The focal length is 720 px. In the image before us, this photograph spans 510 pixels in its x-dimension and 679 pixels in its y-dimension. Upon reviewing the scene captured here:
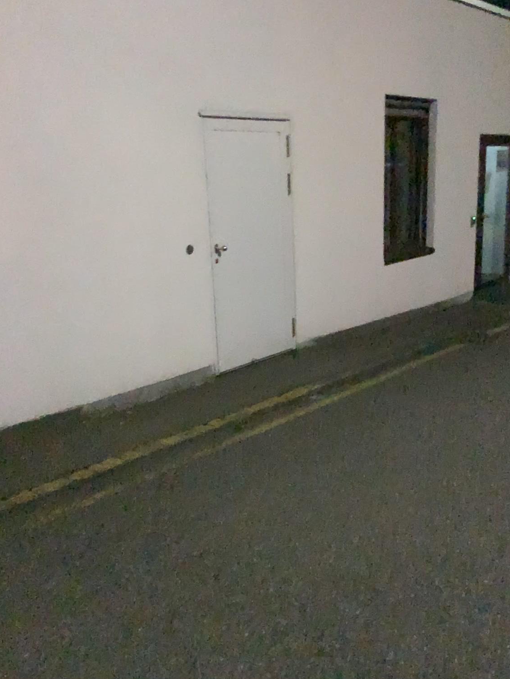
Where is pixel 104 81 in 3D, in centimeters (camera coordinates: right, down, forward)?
(-99, -171, 482)

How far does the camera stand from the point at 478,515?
3.40m

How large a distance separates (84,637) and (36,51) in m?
3.41

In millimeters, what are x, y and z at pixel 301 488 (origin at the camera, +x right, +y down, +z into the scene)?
(253, 809, 3869)

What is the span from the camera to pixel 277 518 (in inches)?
138

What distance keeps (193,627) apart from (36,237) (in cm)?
278

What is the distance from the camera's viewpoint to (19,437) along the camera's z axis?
4.65 m

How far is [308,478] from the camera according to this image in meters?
4.01

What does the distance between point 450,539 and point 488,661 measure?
0.88 metres

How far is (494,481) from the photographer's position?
3788mm

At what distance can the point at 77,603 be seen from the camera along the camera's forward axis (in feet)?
9.29

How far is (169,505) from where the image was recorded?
147 inches

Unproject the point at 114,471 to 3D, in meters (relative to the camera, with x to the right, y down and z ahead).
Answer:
(-0.82, 0.78, 4.25)

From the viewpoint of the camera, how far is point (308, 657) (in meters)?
2.40

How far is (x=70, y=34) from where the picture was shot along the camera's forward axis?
458 cm

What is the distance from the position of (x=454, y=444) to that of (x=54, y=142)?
312 cm
